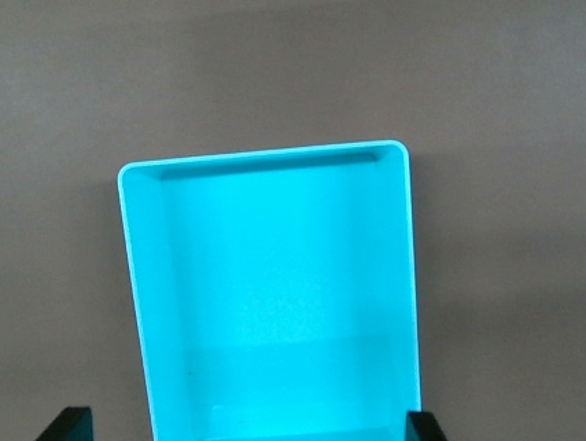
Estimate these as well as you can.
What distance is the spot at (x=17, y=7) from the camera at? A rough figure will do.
It's roughly 0.50 m from the lens.
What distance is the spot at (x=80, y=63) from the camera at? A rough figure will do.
It's roughly 0.51 m from the lens.
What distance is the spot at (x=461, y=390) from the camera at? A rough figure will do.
It's roughly 0.54 m from the lens.
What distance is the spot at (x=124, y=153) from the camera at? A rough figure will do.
It's roughly 0.52 m from the lens.
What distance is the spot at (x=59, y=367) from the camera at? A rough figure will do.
It's roughly 0.54 m from the lens.
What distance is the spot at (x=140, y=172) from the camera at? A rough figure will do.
It's roughly 0.45 m from the lens.
